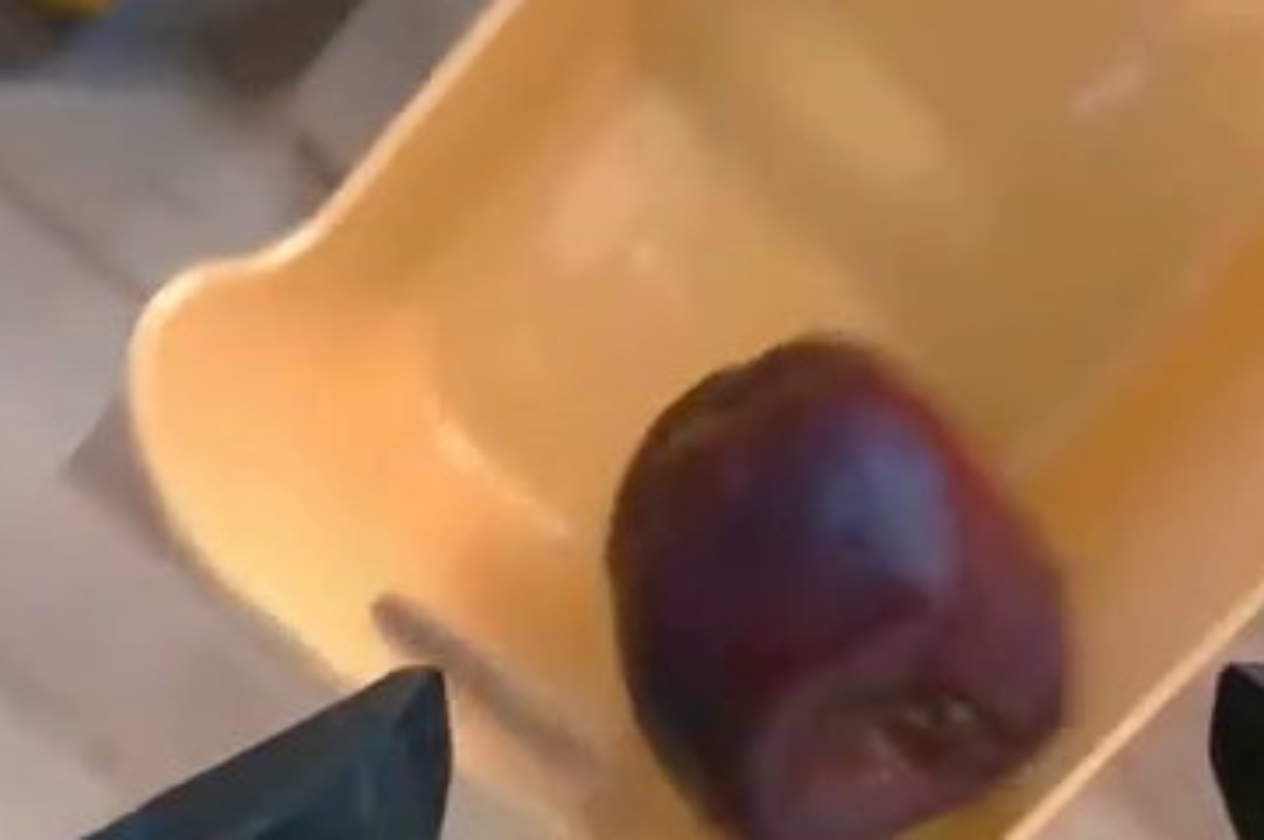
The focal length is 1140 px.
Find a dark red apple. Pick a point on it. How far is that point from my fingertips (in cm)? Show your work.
Where the fingertips would meet: at (858, 715), depth ≈ 10.9 cm
Dark red apple: at (838, 593), depth ≈ 13.9 cm
Ahead = object depth − fingertip depth = 13.9 − 10.9 = 3.0 cm
Right of the fingertips ≈ 0.1 cm
Down from the fingertips ≈ -1.0 cm
Total distance = √(ahead² + right² + down²) = √(3.0² + 0.1² + (-1.0)²) = 3.2 cm
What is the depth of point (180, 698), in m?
0.247
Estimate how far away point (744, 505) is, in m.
0.145
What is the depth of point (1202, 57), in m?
0.217
